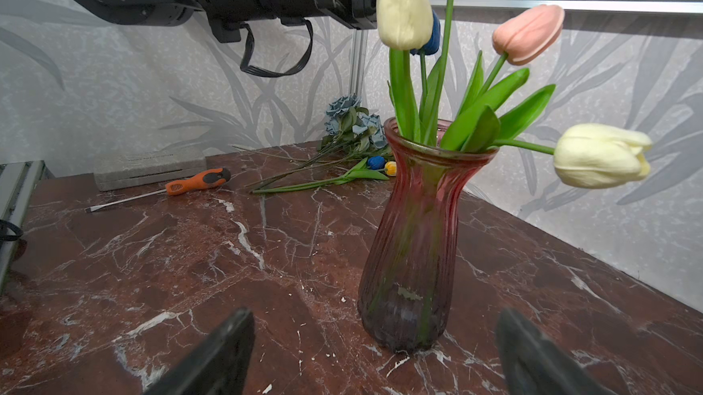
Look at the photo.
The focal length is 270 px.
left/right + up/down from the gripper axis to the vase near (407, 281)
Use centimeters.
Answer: It's 4 centimeters to the right and 12 centimeters down.
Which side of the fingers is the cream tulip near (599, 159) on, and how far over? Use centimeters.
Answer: 13 centimeters to the right, approximately.
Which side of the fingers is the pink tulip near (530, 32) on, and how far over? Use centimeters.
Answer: 11 centimeters to the right, approximately.
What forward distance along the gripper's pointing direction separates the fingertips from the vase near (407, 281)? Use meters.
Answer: The vase near (407, 281) is 0.12 meters ahead.
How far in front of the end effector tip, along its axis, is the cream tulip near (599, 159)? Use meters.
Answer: 0.07 meters more.
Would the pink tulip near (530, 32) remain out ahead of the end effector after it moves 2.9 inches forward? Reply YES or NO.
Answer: YES
